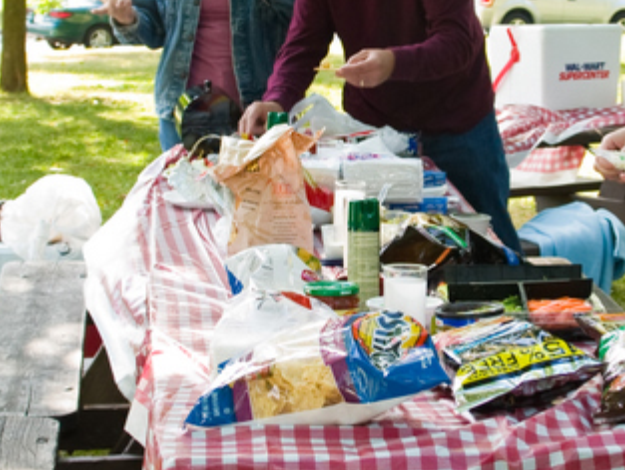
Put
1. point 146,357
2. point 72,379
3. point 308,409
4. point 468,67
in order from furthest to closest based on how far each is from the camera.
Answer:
1. point 468,67
2. point 72,379
3. point 146,357
4. point 308,409

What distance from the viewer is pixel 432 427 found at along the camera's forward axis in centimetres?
195

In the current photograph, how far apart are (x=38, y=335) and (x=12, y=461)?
0.87 meters

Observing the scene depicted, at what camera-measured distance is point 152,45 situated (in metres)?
4.85

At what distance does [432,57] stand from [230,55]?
937 millimetres

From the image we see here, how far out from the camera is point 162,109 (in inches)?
184

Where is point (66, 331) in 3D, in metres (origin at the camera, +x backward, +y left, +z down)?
(-3.55, 0.64, 0.25)

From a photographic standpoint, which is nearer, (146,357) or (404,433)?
(404,433)

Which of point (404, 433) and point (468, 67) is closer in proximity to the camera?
point (404, 433)

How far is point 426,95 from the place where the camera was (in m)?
4.14

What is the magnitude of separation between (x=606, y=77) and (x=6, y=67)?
10347 mm

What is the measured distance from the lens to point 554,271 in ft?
9.16

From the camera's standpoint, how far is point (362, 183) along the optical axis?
3391 mm

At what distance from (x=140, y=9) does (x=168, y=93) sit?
1.04 feet

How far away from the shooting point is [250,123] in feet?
12.5

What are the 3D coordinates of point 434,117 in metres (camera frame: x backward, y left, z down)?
(-4.17, -0.39, -0.37)

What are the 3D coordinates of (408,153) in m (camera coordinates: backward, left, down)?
(-3.99, -0.29, -0.25)

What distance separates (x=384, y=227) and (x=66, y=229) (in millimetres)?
2025

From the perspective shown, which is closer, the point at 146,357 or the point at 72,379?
the point at 146,357

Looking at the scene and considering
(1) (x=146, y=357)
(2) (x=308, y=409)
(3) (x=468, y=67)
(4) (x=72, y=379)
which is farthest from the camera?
(3) (x=468, y=67)

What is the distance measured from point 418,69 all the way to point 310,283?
139cm

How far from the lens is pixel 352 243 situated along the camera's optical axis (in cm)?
271

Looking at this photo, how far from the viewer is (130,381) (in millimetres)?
2606
